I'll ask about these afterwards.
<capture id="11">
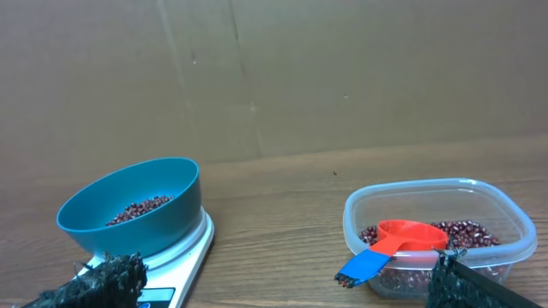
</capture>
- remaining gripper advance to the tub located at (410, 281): 12.3 centimeters.
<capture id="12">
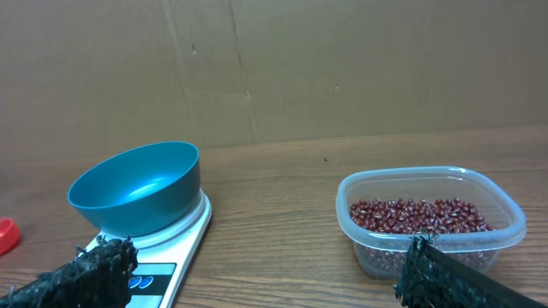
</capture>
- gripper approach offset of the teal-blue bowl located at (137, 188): 29.6 centimeters.
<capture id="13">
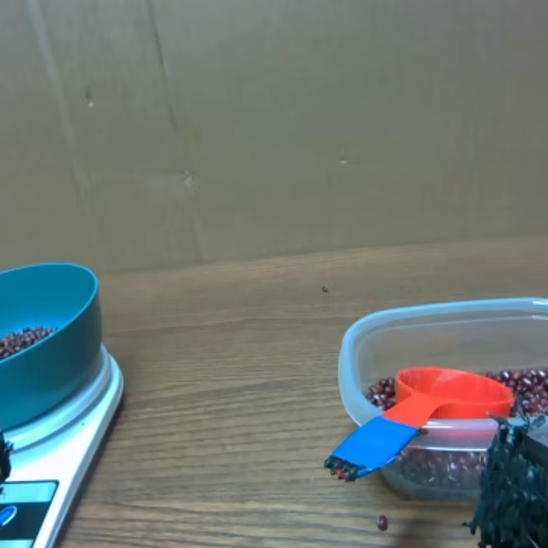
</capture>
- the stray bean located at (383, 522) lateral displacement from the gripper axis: Right: 7.5 centimeters.
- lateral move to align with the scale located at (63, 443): Left: 13.2 centimeters.
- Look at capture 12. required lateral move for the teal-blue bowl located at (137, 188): Left.
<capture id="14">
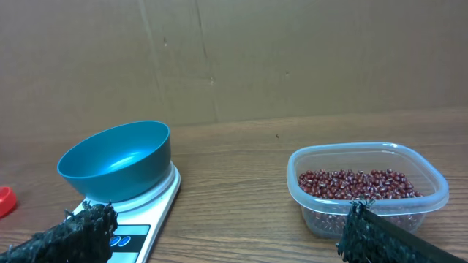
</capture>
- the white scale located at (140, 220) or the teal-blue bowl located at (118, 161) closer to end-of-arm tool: The white scale.
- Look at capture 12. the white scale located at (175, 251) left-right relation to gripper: Left.
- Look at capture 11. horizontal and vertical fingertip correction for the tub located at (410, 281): Right: 10.7 centimeters and down: 13.3 centimeters.
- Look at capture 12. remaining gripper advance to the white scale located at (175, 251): 18.1 centimeters.
